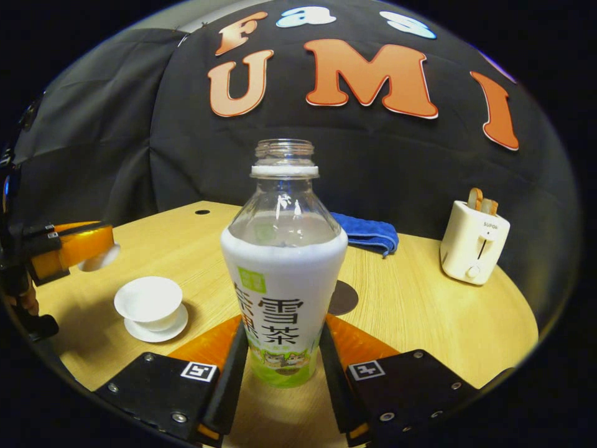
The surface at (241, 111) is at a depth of 534 mm.
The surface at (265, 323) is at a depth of 87 mm.
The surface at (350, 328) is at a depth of 115 mm.
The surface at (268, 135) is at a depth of 542 mm.
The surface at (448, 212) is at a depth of 447 mm.
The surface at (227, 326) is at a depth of 115 mm.
